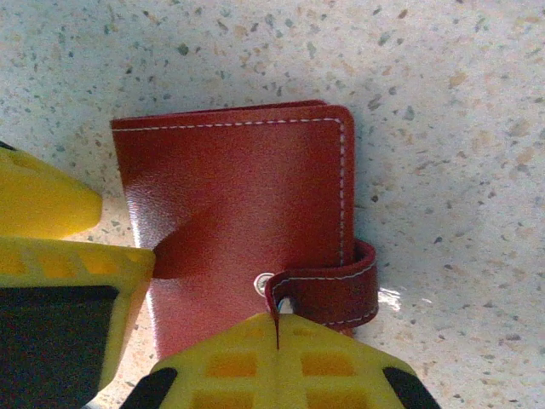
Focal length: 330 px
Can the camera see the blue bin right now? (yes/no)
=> no
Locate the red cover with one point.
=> (x=238, y=187)
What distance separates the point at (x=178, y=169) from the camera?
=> 9.9 cm, roughly.
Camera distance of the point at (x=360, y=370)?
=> Estimated at 6.3 cm.
